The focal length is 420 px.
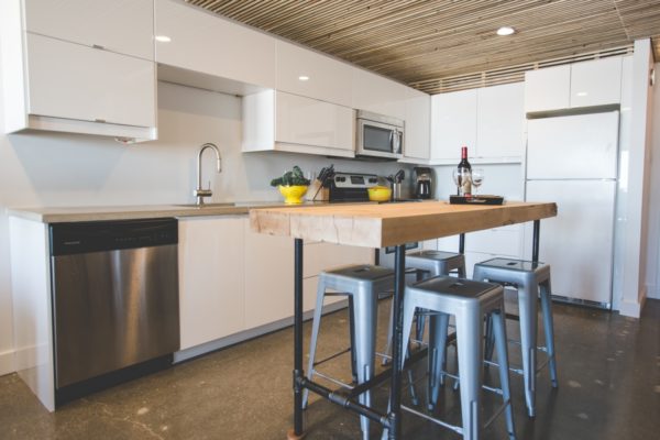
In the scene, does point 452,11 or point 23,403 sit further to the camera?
point 452,11

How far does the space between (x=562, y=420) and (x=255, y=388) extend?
145 centimetres

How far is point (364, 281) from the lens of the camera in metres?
1.75

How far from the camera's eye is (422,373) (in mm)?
2344

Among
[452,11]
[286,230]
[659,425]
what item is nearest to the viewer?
[286,230]

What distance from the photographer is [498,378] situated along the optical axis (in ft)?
7.48

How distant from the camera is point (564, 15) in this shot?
2893mm

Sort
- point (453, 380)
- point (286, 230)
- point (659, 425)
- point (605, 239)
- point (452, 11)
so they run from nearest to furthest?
point (286, 230)
point (659, 425)
point (453, 380)
point (452, 11)
point (605, 239)

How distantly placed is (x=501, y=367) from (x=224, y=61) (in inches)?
92.8

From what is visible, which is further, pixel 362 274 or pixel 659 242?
pixel 659 242

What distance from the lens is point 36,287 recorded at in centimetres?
200

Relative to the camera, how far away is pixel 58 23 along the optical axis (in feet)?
6.61

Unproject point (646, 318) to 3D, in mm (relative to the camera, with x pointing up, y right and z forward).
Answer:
(-804, 2584, 3418)

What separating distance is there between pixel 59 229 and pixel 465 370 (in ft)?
5.94

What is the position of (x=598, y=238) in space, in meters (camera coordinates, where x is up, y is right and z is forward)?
(-0.16, 2.30, 3.57)

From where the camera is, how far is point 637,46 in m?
3.34

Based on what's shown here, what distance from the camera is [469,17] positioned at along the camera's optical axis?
9.65ft

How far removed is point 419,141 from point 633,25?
2.06m

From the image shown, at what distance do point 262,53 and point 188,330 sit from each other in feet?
6.30

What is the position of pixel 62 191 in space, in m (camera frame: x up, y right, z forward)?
(0.16, -1.55, 2.42)

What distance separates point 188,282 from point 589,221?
10.8ft

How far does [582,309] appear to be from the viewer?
3.62 m

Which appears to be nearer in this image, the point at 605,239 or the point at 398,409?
the point at 398,409
